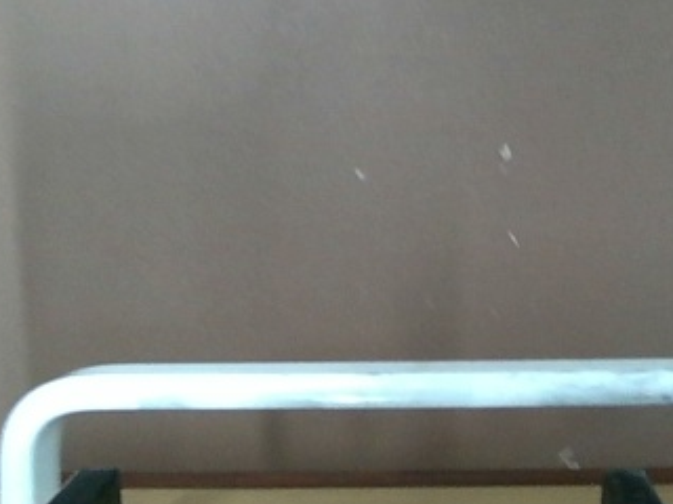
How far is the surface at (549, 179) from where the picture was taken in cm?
30.1
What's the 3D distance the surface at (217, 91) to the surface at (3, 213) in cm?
9.7
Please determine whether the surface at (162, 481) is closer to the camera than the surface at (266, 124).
yes
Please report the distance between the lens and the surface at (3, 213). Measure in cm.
32.7
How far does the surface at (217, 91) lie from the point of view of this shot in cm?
31.0
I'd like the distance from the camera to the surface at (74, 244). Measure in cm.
32.6
